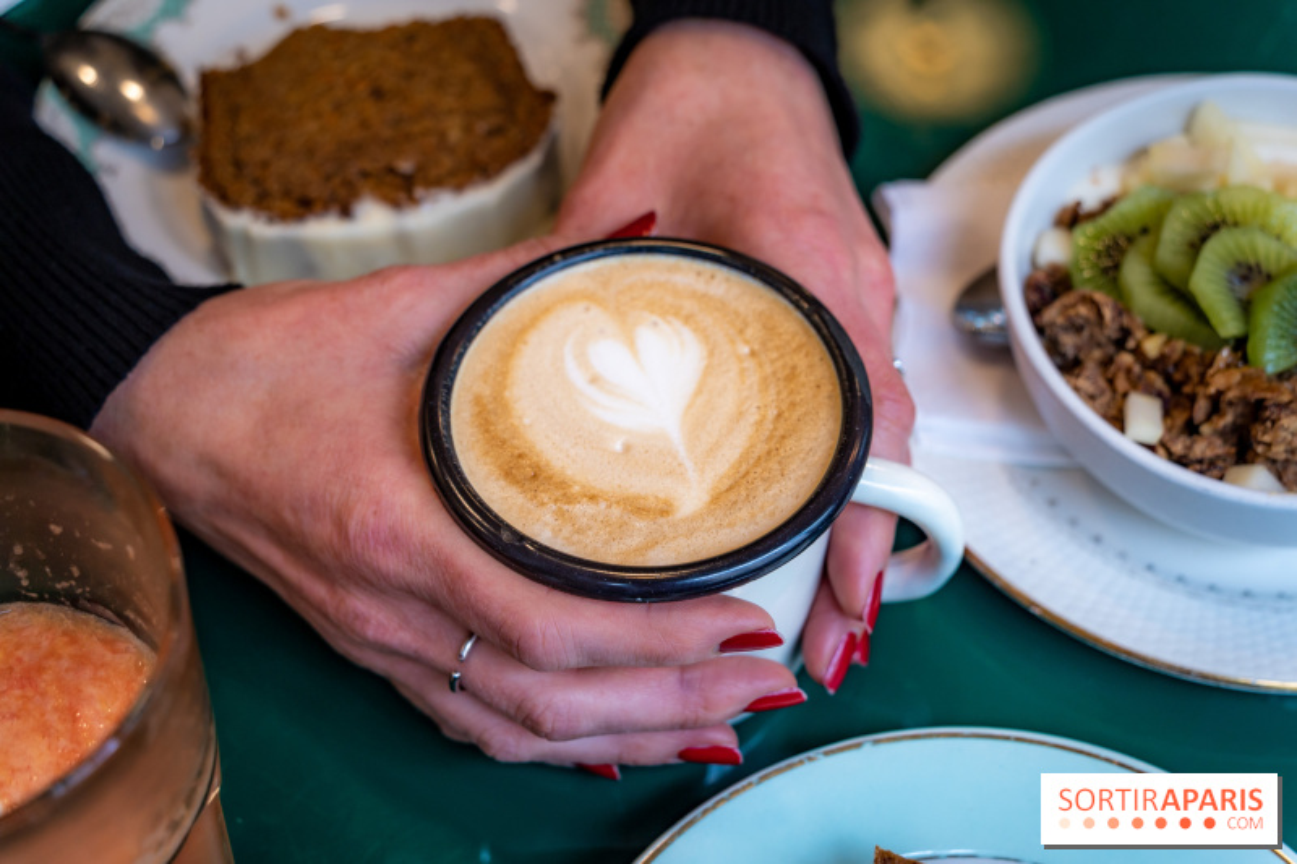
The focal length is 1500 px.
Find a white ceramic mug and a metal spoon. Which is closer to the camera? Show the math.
White ceramic mug: at (746, 564), depth ≈ 29.9 cm
Metal spoon: at (981, 310), depth ≈ 42.4 cm
Comparison: 29.9 < 42.4
Answer: white ceramic mug
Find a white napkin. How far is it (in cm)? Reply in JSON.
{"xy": [928, 336], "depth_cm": 42.9}
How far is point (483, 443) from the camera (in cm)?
32.3
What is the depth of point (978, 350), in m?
0.429
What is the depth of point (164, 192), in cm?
50.1
